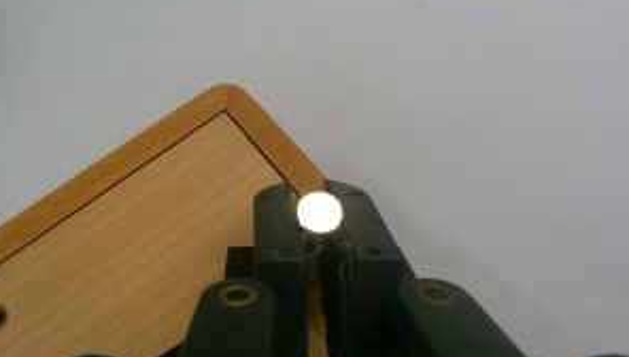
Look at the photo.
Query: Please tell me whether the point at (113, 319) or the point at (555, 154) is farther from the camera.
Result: The point at (555, 154).
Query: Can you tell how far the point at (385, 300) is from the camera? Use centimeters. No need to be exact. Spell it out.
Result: Eight centimetres.
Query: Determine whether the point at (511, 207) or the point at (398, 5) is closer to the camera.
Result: The point at (511, 207).
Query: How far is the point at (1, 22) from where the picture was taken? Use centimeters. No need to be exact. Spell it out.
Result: Twenty-three centimetres.
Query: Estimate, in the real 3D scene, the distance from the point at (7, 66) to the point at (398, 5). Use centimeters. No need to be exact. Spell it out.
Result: Twenty centimetres.
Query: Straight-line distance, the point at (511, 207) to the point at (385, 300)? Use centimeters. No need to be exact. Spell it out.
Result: Twelve centimetres.
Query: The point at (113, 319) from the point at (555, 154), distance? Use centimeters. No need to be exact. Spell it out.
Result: Eighteen centimetres.
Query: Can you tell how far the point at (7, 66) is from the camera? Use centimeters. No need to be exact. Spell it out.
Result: Twenty-two centimetres.
